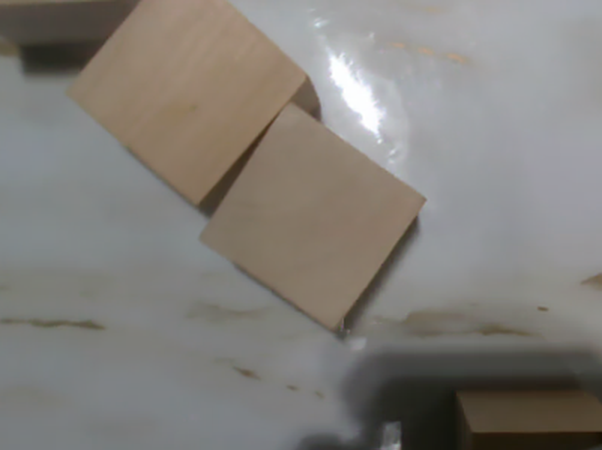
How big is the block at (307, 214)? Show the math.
Actual size ≈ 4.8 cm
Opposite edges: (243, 169), (381, 266)
Size in the image = √((381 - 243)² + (266 - 169)²) = 169 px
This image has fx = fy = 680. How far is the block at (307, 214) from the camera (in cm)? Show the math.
Depth = focal length · actual size / size in the image = 680 · 4.8 / 169 = 19.3 cm
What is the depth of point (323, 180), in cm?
19.5
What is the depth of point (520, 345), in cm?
25.1
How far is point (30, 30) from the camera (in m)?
0.215
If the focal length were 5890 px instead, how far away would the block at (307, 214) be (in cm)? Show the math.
Depth = focal length · actual size / size in the image = 5890 · 4.8 / 169 = 167.3 cm
